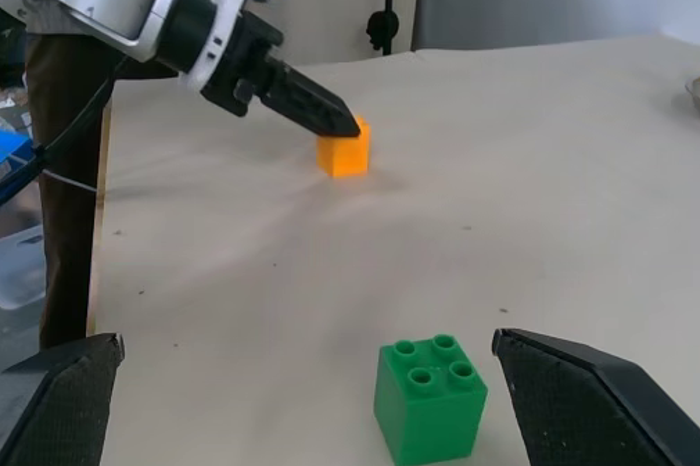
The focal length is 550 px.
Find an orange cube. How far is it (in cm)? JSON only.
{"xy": [341, 157], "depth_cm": 41.7}
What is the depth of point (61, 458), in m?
0.07
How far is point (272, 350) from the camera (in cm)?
27.0
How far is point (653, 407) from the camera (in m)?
0.07
